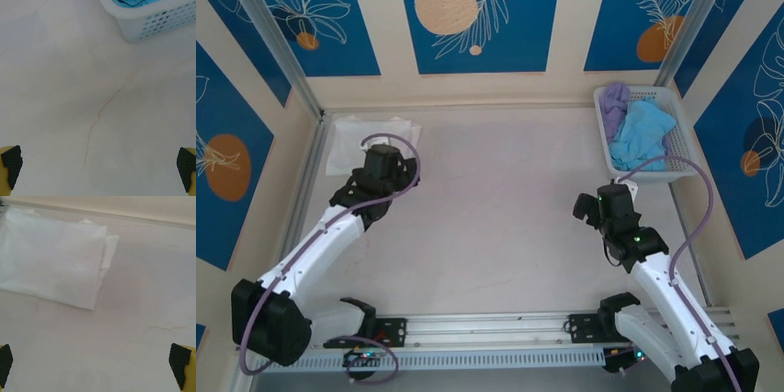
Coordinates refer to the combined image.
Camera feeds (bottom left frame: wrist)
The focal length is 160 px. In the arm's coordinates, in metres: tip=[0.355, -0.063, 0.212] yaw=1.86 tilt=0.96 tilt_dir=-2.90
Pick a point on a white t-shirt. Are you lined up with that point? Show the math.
White t-shirt: at (44, 261)
Going straight down, the gripper lands at: (84, 372)
Offset right in the image ≈ -0.093 m
Offset up in the image ≈ 0.232 m
Image right, in the arm's axes = (cos(yaw), sin(yaw)) = (cos(1.86), sin(1.86)) = (-0.285, 0.958)
Image up, in the arm's axes = (-sin(yaw), cos(yaw)) = (-0.958, -0.285)
Move = offset right × image right + offset up × image up = -0.093 × (-0.285, 0.958) + 0.232 × (-0.958, -0.285) = (-0.196, -0.155) m
Target = tip + move = (0.355, -0.063) + (-0.196, -0.155) = (0.159, -0.218) m
Distance to move = √((-0.196)² + (-0.155)²) = 0.250 m
Lined up (within 0.02 m)? 0.250 ≥ 0.02, so no
